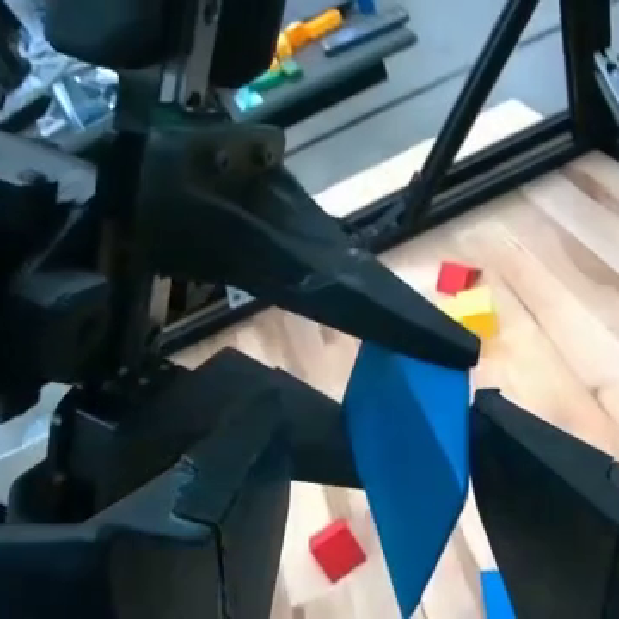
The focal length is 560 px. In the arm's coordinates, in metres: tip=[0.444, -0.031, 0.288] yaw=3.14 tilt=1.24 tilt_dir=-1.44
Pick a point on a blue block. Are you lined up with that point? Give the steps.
Blue block: at (406, 396)
Spot straight below the gripper: (391, 431)
Offset right in the picture ≈ 0.005 m
Offset up in the picture ≈ 0.005 m
Picture right, in the arm's axes = (cos(yaw), sin(yaw)) = (cos(3.14), sin(3.14)) = (-1.000, 0.002)
Picture up, in the arm's axes = (-sin(yaw), cos(yaw)) = (-0.002, -1.000)
Move = offset right · picture right + offset up · picture up = 0.005 · (-1.000, 0.002) + 0.005 · (-0.002, -1.000) = (-0.005, -0.005) m
Target = tip + move = (0.444, -0.031) + (-0.005, -0.005) = (0.439, -0.036) m
Length of the move = √((-0.005)² + (-0.005)²) = 0.007 m
Lined up (within 0.02 m)? 0.007 < 0.02, so yes
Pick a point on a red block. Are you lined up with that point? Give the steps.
Red block: at (334, 544)
Spot straight below the gripper: (391, 431)
Offset right in the picture ≈ -0.116 m
Offset up in the picture ≈ 0.126 m, after correcting for the viewing angle (in raw pixels, the point is below the landing spot)
Picture right, in the arm's axes = (cos(yaw), sin(yaw)) = (cos(3.14), sin(3.14)) = (-1.000, 0.002)
Picture up, in the arm's axes = (-sin(yaw), cos(yaw)) = (-0.002, -1.000)
Move = offset right · picture right + offset up · picture up = -0.116 · (-1.000, 0.002) + 0.126 · (-0.002, -1.000) = (0.116, -0.126) m
Target = tip + move = (0.444, -0.031) + (0.116, -0.126) = (0.560, -0.157) m
Length of the move = √(0.116² + (-0.126)²) = 0.171 m
Lined up (within 0.02 m)? 0.171 ≥ 0.02, so no
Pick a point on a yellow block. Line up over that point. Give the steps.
Yellow block: at (468, 306)
Spot straight below the gripper: (391, 431)
Offset right in the picture ≈ 0.021 m
Offset up in the picture ≈ 0.299 m
Picture right, in the arm's axes = (cos(yaw), sin(yaw)) = (cos(3.14), sin(3.14)) = (-1.000, 0.002)
Picture up, in the arm's axes = (-sin(yaw), cos(yaw)) = (-0.002, -1.000)
Move = offset right · picture right + offset up · picture up = 0.021 · (-1.000, 0.002) + 0.299 · (-0.002, -1.000) = (-0.022, -0.299) m
Target = tip + move = (0.444, -0.031) + (-0.022, -0.299) = (0.422, -0.330) m
Length of the move = √((-0.022)² + (-0.299)²) = 0.300 m
Already lined up (within 0.02 m)? 0.300 ≥ 0.02, so no
